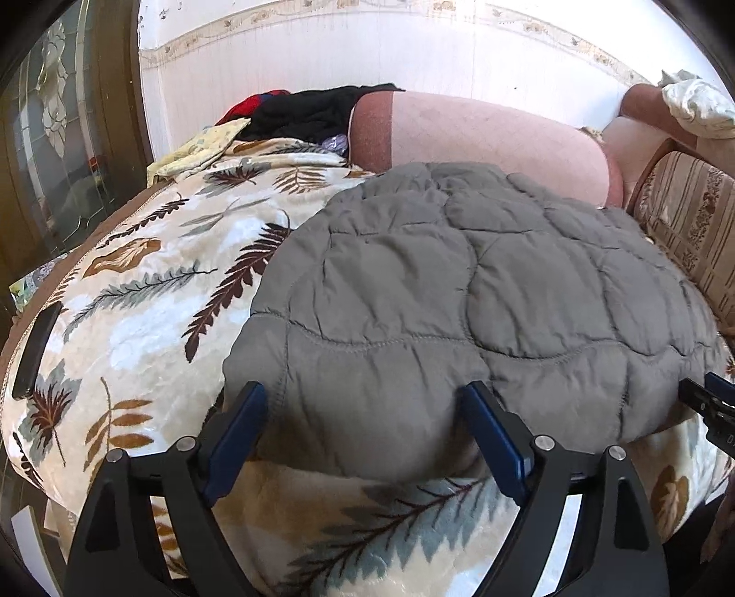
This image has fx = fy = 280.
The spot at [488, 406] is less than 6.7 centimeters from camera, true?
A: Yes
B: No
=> B
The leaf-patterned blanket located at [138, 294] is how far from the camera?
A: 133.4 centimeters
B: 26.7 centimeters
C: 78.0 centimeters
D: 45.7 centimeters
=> B
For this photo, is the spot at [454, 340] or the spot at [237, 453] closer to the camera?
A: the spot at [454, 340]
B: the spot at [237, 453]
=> B
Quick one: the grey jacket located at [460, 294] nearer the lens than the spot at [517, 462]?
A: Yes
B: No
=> B
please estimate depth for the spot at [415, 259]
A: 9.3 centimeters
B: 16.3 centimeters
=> B
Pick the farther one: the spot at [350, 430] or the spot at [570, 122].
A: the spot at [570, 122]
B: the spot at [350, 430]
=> A
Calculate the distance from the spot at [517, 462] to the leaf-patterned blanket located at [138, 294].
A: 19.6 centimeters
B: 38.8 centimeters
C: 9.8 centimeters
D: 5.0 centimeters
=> B
